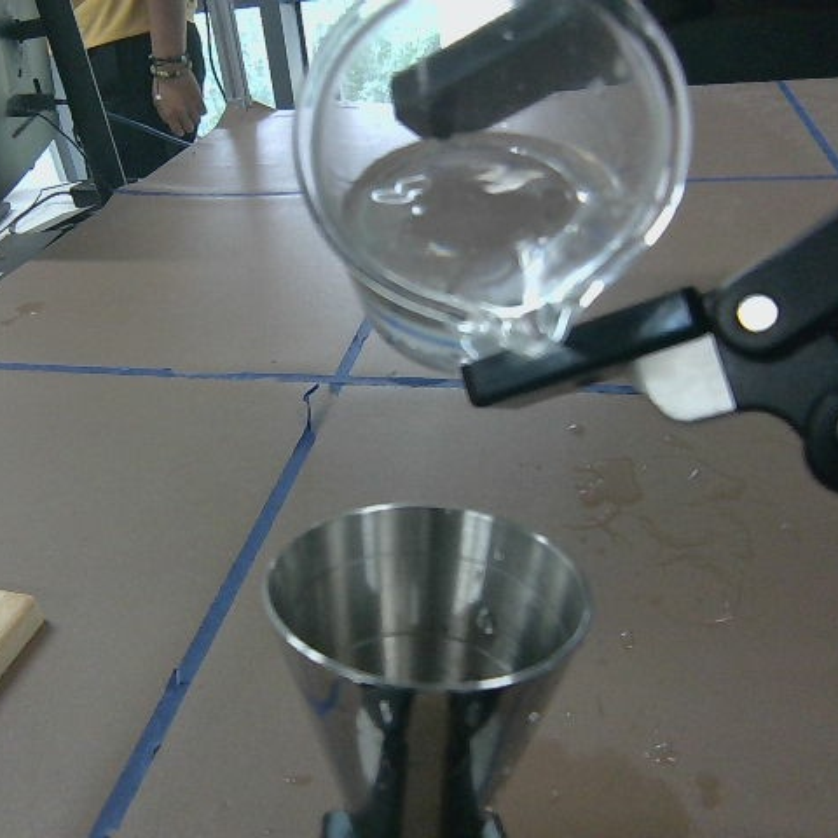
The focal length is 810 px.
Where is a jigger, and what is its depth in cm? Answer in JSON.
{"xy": [432, 624], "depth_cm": 14.4}
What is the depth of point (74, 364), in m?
0.64
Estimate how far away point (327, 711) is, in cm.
11.9
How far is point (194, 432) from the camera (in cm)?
53.9
